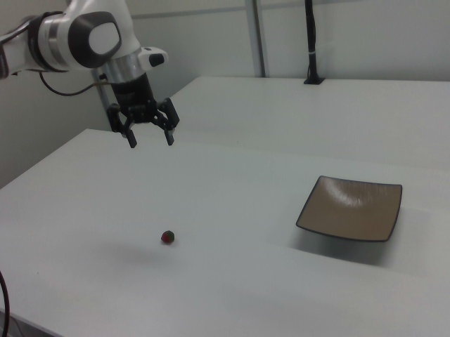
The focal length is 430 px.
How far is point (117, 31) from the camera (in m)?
0.758
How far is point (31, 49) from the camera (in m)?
0.742
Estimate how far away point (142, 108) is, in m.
0.894
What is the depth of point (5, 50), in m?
0.706
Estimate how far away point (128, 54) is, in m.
0.813
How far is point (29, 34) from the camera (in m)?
0.738
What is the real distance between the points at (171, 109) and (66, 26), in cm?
27.1
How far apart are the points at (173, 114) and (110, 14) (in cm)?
23.4
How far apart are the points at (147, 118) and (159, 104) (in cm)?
4.1
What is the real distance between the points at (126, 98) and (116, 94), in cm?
2.4
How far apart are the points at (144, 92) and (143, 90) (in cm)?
0.6
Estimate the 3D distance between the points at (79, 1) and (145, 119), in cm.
26.5
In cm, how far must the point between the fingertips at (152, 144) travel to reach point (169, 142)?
4.9
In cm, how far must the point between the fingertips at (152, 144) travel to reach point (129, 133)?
5.5
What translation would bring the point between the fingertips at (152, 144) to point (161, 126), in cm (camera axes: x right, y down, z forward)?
2.8, -3.8, -5.0
